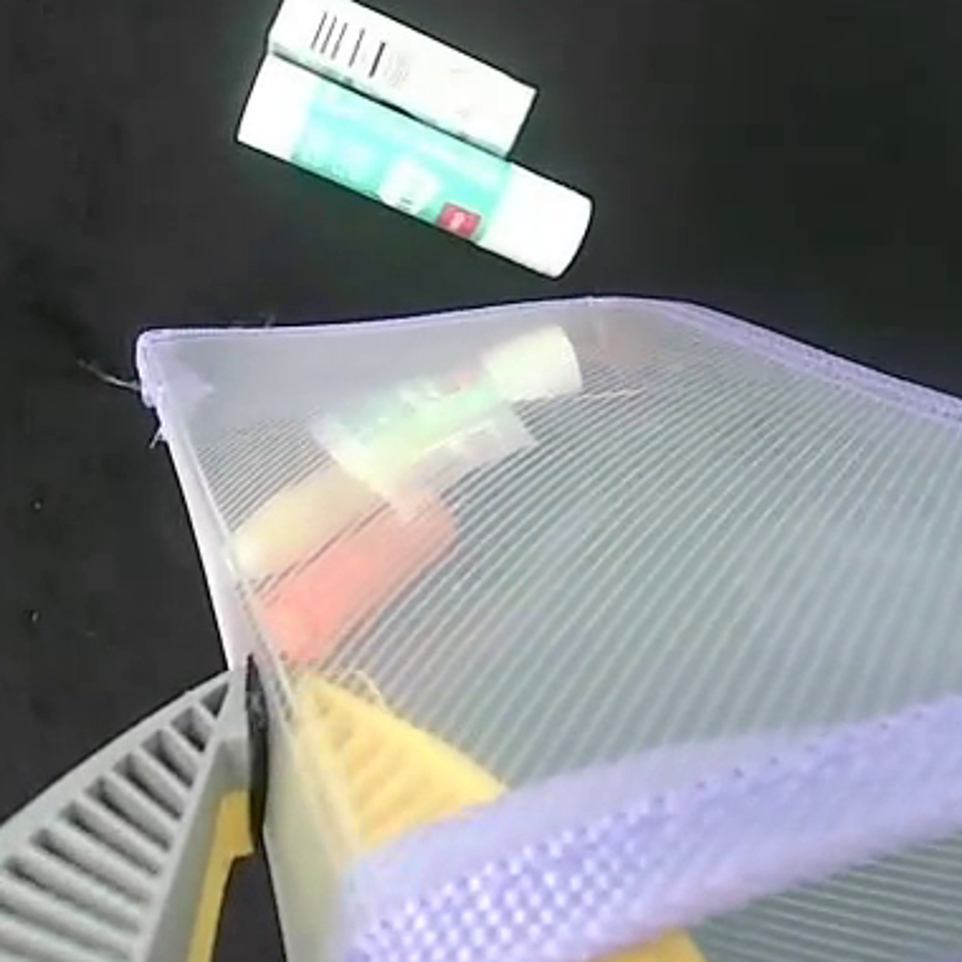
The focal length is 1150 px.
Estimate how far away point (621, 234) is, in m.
0.291
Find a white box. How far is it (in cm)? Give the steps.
Position in the image: (401, 54)
Endpoints: (279, 11), (523, 122)
Span in pixels = √((523 − 279)² + (122 − 11)²) = 268 px
Actual span ≈ 6.5 cm
Depth = focal length × actual span ÷ span in pixels = 1150 × 6.5 ÷ 268 = 27.9 cm
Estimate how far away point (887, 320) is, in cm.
29.7
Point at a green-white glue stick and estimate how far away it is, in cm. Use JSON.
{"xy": [416, 168], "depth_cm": 28.7}
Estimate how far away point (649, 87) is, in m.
0.286
